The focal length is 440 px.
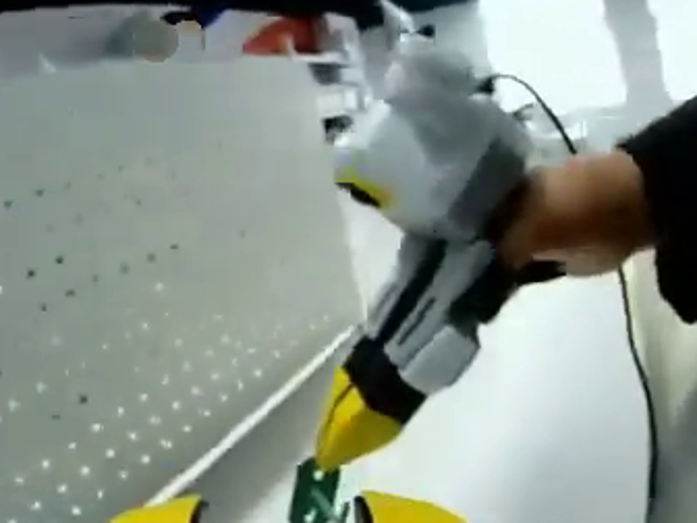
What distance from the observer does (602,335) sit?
1.454 feet

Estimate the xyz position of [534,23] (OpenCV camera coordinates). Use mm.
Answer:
(2329, -2828, 4413)

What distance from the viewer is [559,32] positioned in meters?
4.25

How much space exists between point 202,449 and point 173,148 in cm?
27.8

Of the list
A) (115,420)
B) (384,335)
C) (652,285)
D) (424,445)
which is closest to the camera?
(384,335)

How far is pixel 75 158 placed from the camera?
27.5 centimetres

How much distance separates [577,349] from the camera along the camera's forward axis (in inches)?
16.95

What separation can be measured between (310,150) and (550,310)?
365mm

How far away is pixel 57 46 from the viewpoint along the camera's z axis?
89.89 inches

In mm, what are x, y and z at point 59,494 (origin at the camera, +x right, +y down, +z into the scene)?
(-211, 175, 243)

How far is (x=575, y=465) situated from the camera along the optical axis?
0.28m

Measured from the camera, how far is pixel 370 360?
209mm

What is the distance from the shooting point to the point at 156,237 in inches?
13.34

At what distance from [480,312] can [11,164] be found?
299 mm

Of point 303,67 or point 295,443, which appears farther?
point 303,67

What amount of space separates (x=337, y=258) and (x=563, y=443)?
0.36 m

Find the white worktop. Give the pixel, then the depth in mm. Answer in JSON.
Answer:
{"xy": [517, 449], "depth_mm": 321}

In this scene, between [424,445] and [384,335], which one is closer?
[384,335]

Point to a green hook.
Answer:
(316,499)
